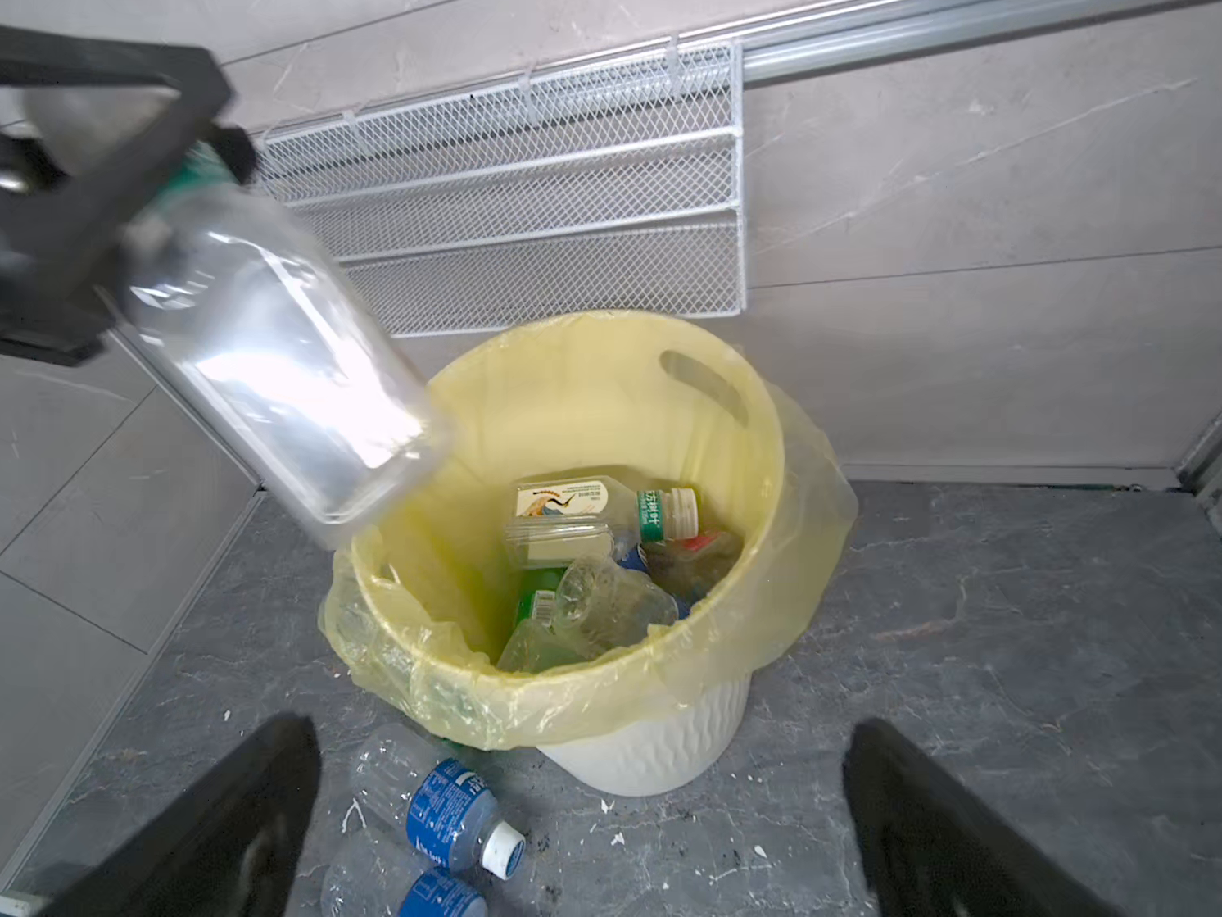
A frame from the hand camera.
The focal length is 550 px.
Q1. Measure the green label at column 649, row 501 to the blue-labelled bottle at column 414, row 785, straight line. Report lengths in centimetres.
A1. 29.4

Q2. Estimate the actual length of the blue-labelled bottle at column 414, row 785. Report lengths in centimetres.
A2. 16.7

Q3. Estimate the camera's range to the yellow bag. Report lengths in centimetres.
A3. 44.7

